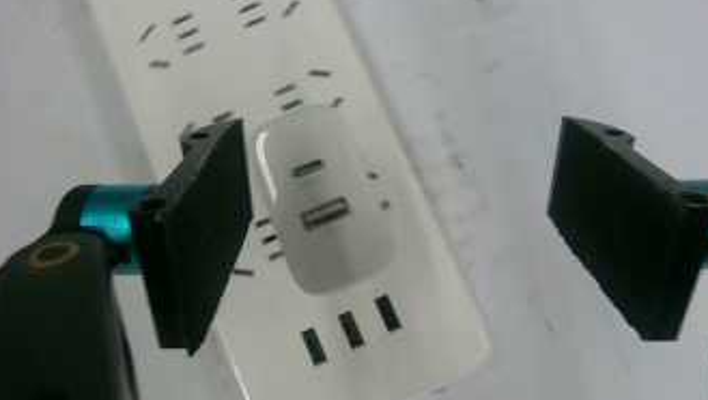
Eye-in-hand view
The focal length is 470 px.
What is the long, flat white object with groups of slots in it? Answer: A power strip
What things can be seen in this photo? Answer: A white power strip, a white USB charger and the black gripper fingers are in view on a pale surface.
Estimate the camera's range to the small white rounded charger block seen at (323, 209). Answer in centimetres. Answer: 16.9
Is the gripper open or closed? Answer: It is open
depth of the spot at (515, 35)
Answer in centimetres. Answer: 20.2
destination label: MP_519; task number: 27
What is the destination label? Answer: MP_519
